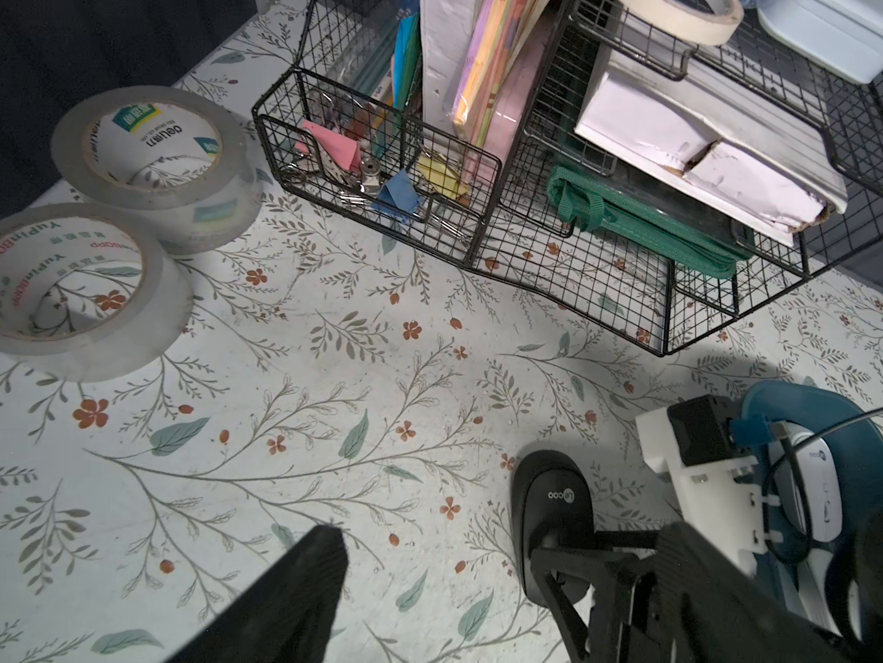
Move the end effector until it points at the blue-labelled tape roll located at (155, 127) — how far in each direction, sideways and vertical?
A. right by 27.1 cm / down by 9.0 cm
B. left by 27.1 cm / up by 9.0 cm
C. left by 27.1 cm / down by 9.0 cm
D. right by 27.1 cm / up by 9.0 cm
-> B
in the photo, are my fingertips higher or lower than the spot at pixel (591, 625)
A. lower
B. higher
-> B
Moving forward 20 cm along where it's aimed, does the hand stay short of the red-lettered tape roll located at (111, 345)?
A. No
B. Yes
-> A
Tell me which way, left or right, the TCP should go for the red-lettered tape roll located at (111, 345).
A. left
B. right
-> A
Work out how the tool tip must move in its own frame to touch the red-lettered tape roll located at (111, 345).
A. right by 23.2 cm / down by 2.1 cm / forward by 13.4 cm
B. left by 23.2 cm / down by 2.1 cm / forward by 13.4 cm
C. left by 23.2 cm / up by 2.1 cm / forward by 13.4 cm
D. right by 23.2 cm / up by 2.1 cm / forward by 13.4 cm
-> B
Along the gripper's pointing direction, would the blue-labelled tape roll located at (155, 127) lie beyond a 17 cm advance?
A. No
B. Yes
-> B
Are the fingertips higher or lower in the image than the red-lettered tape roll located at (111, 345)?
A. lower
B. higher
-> A
